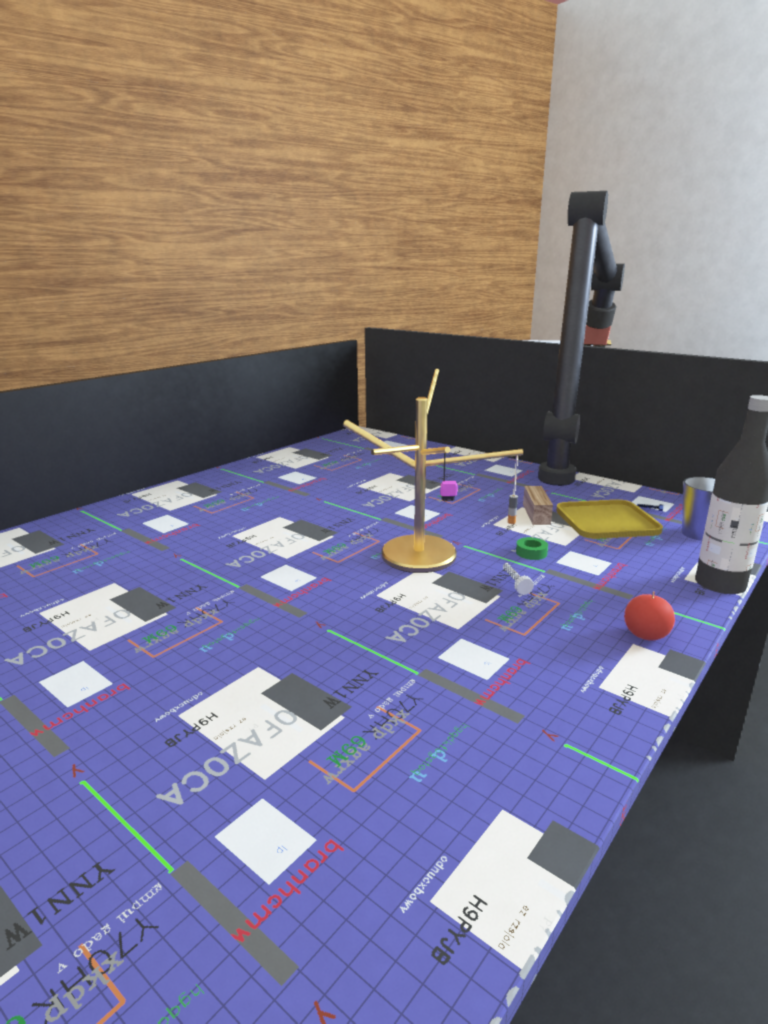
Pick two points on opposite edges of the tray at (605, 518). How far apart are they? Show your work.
True size: about 17.7 cm
Opposite edges: (566, 521), (651, 516)
Apparent size = sqrt((651 - 566)^2 + (521 - 516)^2) = 85 px
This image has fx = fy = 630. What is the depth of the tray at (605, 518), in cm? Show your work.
Distance = focal length * true size / apparent size = 630 * 17.7 / 85 = 131.2 cm
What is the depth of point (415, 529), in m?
1.083
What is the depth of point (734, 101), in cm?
298.0
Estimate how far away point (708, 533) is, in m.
0.981
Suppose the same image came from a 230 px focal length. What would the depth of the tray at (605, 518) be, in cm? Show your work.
Distance = focal length * true size / apparent size = 230 * 17.7 / 85 = 47.9 cm
